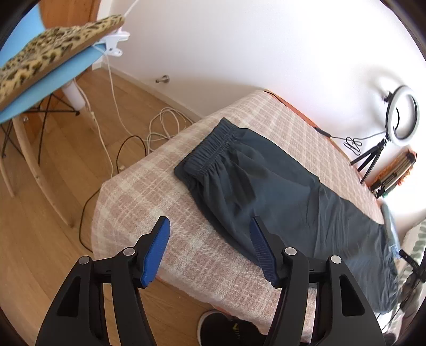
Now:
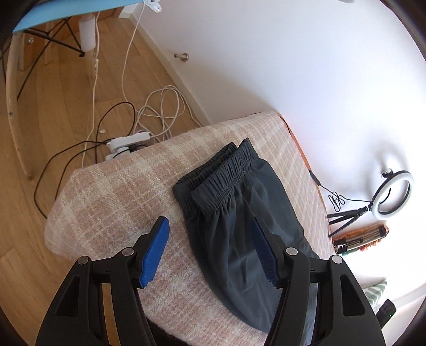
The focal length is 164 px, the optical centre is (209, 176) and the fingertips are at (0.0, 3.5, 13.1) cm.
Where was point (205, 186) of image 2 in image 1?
[191, 159]
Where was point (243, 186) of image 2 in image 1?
[229, 153]
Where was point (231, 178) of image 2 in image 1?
[214, 149]
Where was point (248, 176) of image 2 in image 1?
[233, 145]
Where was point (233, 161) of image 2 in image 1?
[213, 137]
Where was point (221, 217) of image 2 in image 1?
[211, 177]
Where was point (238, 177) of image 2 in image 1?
[222, 147]
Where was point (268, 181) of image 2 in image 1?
[257, 144]
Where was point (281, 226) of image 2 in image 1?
[288, 178]
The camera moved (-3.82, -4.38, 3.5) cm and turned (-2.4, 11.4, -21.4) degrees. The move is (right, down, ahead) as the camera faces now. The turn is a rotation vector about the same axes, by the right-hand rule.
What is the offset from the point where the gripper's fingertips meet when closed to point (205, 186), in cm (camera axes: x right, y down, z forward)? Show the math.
Same point in image 1: (191, 159)
Lens distortion: small
Corrected for the turn = (191, 159) rotated by (2.4, -11.4, 21.4) degrees = (167, 140)
Parallax in y = 140 - 186 = -46 px
Pixels from centre = 140 - 176 = -36 px
Depth = (focal length × move down - pixels from centre × move ahead) / parallax = (164 × (-4.38) - (-36) × 3.5) / (-46) = (-718.32 - (-126)) / (-46) = -592.32 / (-46) = 12.9 cm
Right of the camera = (x - centre x) × depth / focal length = (205 - 209) × 12.9 / 164 = -0.3 cm
Down from the camera = (y - centre y) × depth / focal length = (186 - 176) × 12.9 / 164 = 0.8 cm
Offset = (right, down, depth) - fingertips = (-0.3, 0.8, 12.9) - (0.0, 3.5, 13.1) = (-0.3, -2.7, -0.2) cm
Would closing now pinch that exact spot? no
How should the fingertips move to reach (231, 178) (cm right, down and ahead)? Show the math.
Same point in image 1: (214, 149)
Lens distortion: small
Corrected for the turn = (214, 149) rotated by (2.4, -11.4, 21.4) degrees = (193, 139)
Parallax in y = 139 - 178 = -39 px
Pixels from centre = 139 - 176 = -37 px
Depth = (focal length × move down - pixels from centre × move ahead) / parallax = (164 × (-4.38) - (-37) × 3.5) / (-39) = (-718.32 - (-129.5)) / (-39) = -588.82 / (-39) = 15.1 cm
Right of the camera = (x - centre x) × depth / focal length = (231 - 209) × 15.1 / 164 = 2.0 cm
Down from the camera = (y - centre y) × depth / focal length = (178 - 176) × 15.1 / 164 = 0.2 cm
Offset = (right, down, depth) - fingertips = (2.0, 0.2, 15.1) - (0.0, 3.5, 13.1) = (2.0, -3.3, 2.0) cm
Would closing now pinch that exact spot? no
